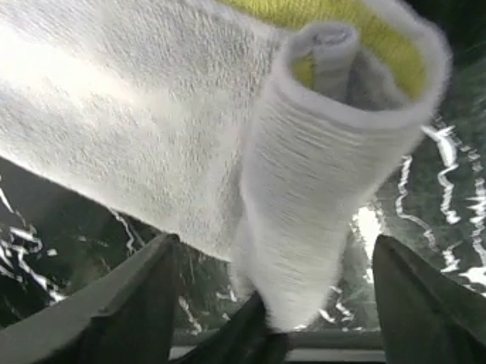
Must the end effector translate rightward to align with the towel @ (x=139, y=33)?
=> no
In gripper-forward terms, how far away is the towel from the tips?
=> 7.0 centimeters
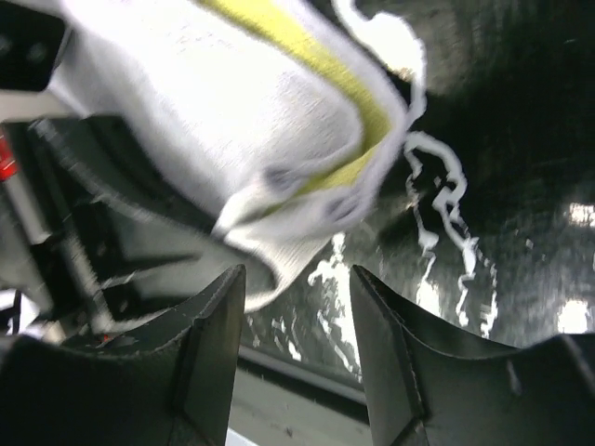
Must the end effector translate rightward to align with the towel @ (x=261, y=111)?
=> no
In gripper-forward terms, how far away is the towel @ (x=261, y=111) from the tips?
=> 4.5 centimeters
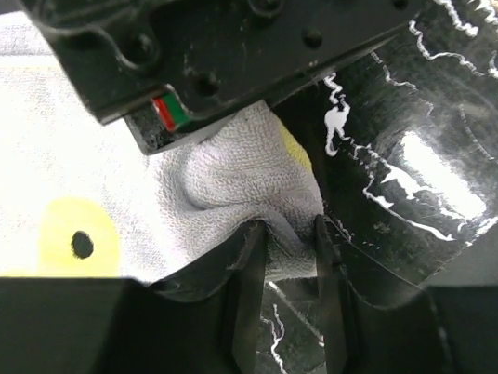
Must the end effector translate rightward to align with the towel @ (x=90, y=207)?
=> no
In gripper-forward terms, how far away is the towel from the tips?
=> 2.1 centimeters
